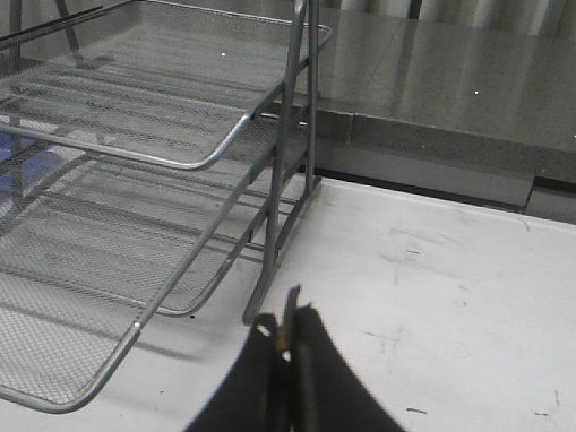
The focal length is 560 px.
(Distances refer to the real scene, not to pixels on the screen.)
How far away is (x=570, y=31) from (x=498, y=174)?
71.3 centimetres

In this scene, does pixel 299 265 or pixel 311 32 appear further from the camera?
pixel 299 265

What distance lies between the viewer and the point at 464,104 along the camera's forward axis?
74.3 cm

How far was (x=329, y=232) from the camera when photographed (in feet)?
2.056

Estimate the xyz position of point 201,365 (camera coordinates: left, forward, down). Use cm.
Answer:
(6.8, 44.6, 11.9)

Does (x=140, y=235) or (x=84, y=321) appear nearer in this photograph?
(x=84, y=321)

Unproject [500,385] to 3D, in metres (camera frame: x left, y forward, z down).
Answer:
(-0.170, 0.457, 0.135)

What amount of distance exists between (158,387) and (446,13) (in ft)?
3.570

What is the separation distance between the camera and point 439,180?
0.701 m

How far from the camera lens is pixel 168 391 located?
1.384ft

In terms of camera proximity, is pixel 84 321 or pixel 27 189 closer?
pixel 84 321

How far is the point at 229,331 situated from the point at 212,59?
30.4 cm

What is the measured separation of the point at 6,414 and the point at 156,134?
0.228 meters

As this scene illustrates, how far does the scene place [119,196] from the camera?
0.647 meters

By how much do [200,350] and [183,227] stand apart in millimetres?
174

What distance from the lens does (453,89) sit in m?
0.798

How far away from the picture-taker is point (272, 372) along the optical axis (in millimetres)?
88

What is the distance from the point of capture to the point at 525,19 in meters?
1.199

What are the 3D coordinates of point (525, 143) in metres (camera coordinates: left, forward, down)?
(-0.274, 0.649, -0.084)

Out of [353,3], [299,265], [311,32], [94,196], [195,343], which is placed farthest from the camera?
[353,3]

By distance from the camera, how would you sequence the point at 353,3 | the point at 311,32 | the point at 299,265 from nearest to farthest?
the point at 311,32 < the point at 299,265 < the point at 353,3

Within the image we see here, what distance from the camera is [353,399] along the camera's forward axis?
8.0cm

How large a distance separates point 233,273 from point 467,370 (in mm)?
229
